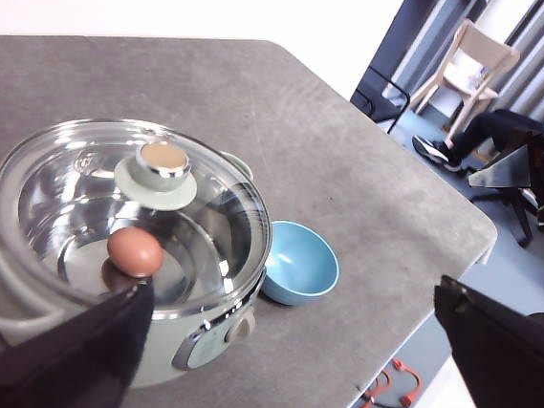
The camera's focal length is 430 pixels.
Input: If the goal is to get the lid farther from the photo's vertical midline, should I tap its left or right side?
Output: Right
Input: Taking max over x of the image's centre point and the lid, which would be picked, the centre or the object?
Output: The centre
